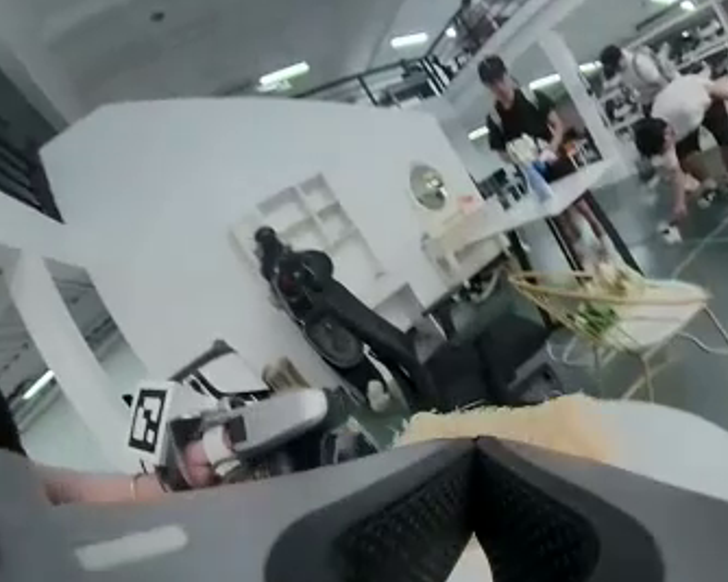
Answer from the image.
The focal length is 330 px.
- distance the point at <267, 232> to the point at <256, 22> (meters): 4.4
- the point at <286, 345> depth from viewpoint (meters): 2.9
- the point at <321, 186> compared to the point at <465, 31>, nearer: point at <321, 186>
